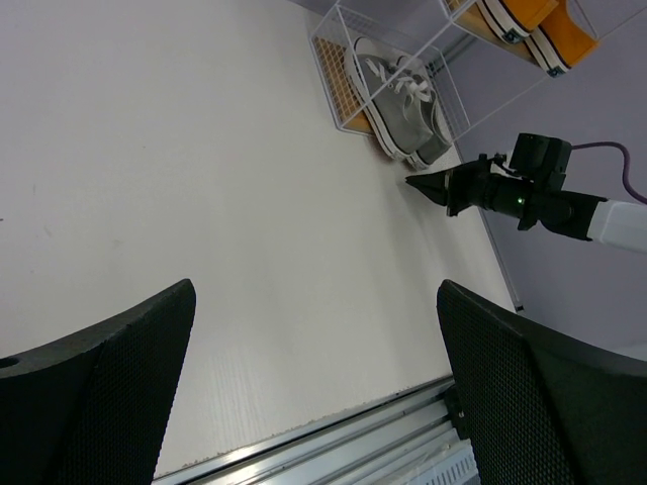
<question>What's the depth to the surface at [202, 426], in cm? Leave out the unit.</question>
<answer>37</answer>
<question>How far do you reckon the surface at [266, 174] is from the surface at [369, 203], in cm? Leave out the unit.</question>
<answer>19</answer>
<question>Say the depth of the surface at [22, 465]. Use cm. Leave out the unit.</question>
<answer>7</answer>
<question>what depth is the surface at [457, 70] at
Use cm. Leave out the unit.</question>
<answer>100</answer>
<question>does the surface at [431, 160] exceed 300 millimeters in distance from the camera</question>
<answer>yes</answer>
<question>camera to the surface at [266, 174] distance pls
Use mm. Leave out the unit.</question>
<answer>524</answer>
